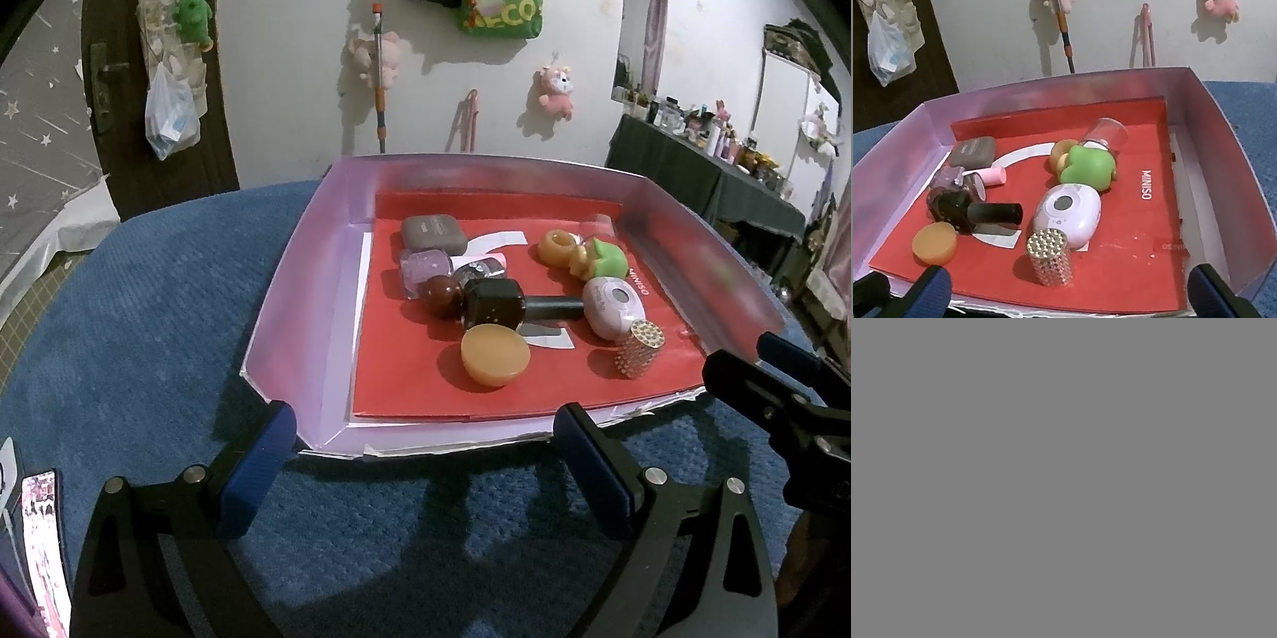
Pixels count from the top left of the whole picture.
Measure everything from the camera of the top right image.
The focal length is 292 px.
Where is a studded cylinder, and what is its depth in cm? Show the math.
Position in the image: (1050, 257)
Endpoints: (1032, 263), (1070, 252)
Span in the image = √((1070 − 1032)² + (263 − 252)²) = 40 px
Physical span ≈ 2.3 cm
Distance from the camera = focal length × physical span / span in the image = 292 × 2.3 / 40 = 16.8 cm
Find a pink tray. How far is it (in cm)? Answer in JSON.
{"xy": [1253, 196], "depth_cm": 12.5}
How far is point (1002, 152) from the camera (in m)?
0.317
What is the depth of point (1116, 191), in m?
0.237
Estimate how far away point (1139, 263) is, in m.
0.178
